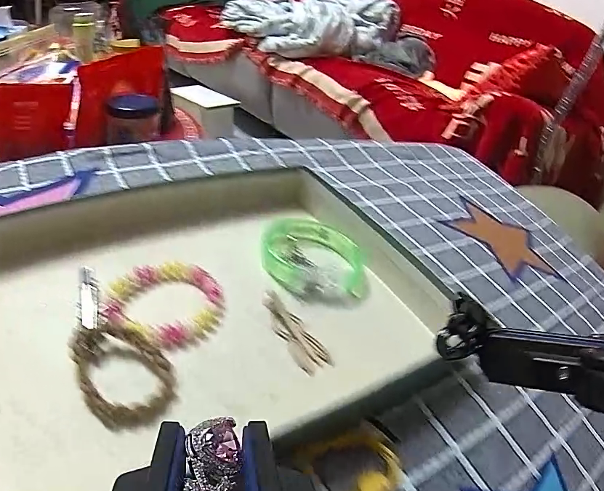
Estimate the camera's range to the large pink stone near <211, 467>. Give it in mm. approximately 110 millimetres
Is the spot at <329, 187> farther from the camera than the spot at <144, 224>? yes
Range to the spot at <478, 86>, in mm? approximately 1161 millimetres
Find which of the spot at <166, 396> and the spot at <250, 9> lies farther from the camera. the spot at <250, 9>
What's the difference between how far the spot at <59, 86> is and how far the spot at <105, 465> is from the camera, in mm? approximately 426 millimetres
Tell me how far it is between the large pink stone near <211, 467> and the spot at <329, 187>. Give it in mm. approximately 291 millimetres
